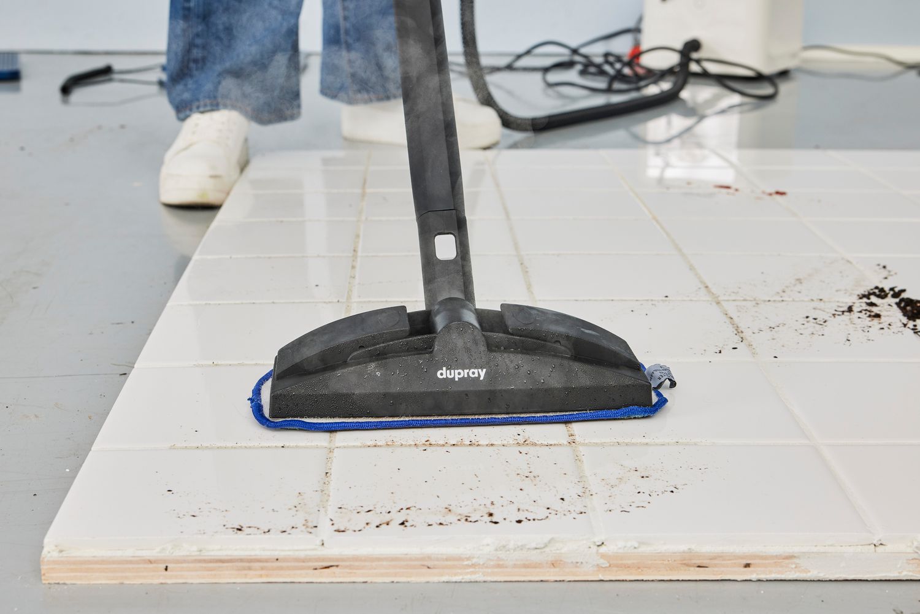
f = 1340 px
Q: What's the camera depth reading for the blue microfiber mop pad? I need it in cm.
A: 111.4
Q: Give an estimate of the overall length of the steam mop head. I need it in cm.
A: 34.2
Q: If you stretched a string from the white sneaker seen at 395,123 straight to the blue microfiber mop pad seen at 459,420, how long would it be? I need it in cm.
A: 103.2
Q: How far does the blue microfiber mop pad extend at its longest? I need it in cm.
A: 34.2
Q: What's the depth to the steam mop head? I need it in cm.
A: 111.2
